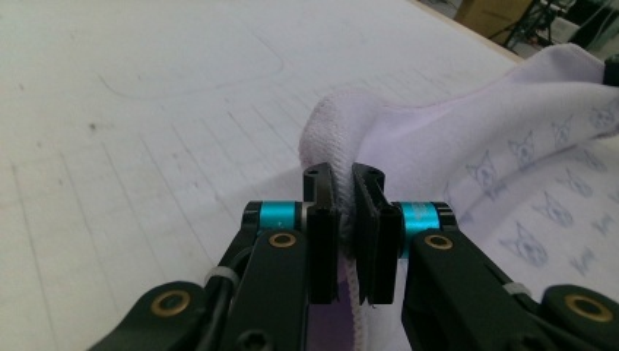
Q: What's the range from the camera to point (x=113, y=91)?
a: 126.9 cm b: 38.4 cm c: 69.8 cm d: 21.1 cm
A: d
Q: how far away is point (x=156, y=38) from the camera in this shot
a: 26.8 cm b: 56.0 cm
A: a
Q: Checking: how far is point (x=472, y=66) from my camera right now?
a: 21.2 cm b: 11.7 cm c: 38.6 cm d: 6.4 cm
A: c
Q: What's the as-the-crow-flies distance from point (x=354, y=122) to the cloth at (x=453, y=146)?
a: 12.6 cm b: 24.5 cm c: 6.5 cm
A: c
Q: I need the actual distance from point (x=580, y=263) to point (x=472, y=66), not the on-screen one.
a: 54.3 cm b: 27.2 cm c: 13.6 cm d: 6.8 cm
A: b
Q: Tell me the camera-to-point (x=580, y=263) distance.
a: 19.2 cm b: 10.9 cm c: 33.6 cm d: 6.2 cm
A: a
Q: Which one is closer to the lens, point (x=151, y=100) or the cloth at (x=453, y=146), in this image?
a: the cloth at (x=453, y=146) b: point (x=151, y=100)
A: a
